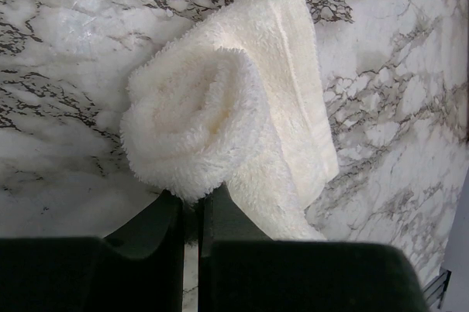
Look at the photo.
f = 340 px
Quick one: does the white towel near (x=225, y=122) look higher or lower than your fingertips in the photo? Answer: higher
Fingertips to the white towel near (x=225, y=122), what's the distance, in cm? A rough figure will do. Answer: 4
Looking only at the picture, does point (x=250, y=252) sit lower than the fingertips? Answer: yes
